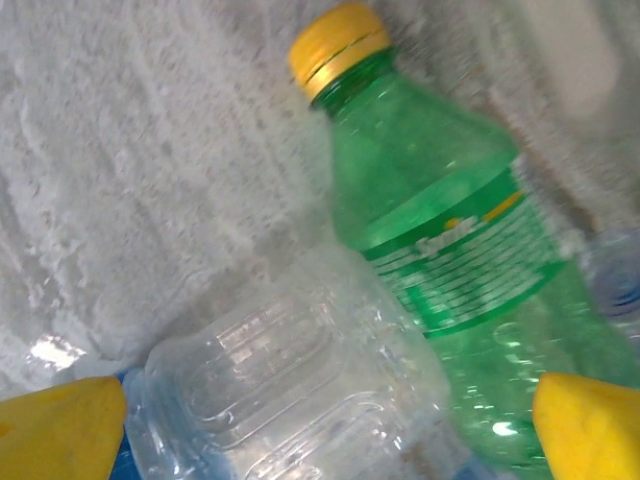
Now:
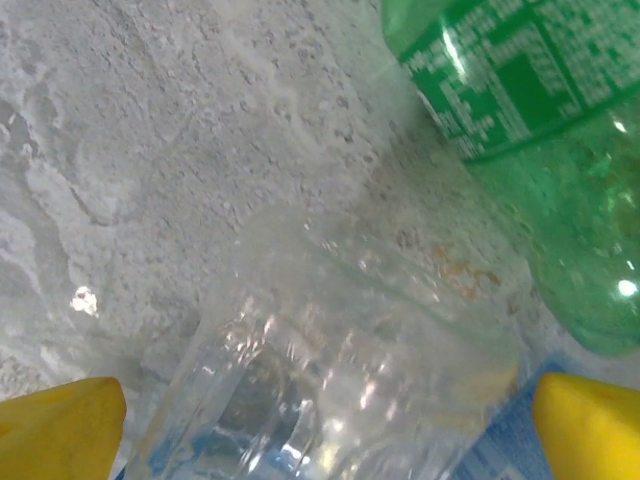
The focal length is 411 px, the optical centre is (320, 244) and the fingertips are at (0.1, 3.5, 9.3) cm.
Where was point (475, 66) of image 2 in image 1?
[416, 277]
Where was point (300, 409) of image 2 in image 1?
out of view
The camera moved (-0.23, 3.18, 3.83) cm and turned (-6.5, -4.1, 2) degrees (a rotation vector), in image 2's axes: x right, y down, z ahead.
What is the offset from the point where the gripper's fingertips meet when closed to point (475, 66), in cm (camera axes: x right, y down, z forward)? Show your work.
Same point in image 1: (416, 277)
Lens distortion: small
Corrected for the turn = (416, 277) rotated by (6.5, 4.1, -2) degrees = (448, 227)
Disparity in y = 227 - 66 = 161 px
Pixels from centre = 227 - 244 = -17 px
Depth = (focal length * move down - pixels from centre * move ahead) / disparity = (411 * 3.18 - (-17) * 3.83) / 161 = (1306.98 - (-65.11)) / 161 = 1372.09 / 161 = 8.5 cm
Right of the camera = (x - centre x) * depth / focal length = (475 - 320) * 8.5 / 411 = 3.2 cm
Down from the camera = (y - centre y) * depth / focal length = (66 - 244) * 8.5 / 411 = -3.7 cm
From the fingertips = (right, down, depth) - fingertips = (3.2, -3.7, 8.5) - (0.1, 3.5, 9.3) = (3.1, -7.2, -0.8) cm
If I closed now, would that point be between the fingertips? no
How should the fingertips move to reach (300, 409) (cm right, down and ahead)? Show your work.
Same point in image 1: out of view, so can't triangulate
Estimated depth ~ 12.8 cm
Right of the camera = (x - centre x) * depth / focal length = (300 - 320) * 12.8 / 411 = -0.6 cm
Down from the camera = (y - centre y) * depth / focal length = (409 - 244) * 12.8 / 411 = 5.1 cm
From the fingertips = (right, down, depth) - fingertips = (-0.6, 5.1, 12.8) - (0.1, 3.5, 9.3) = (-0.7, 1.6, 3.5) cm
If I closed now, would that point be between the fingertips? no
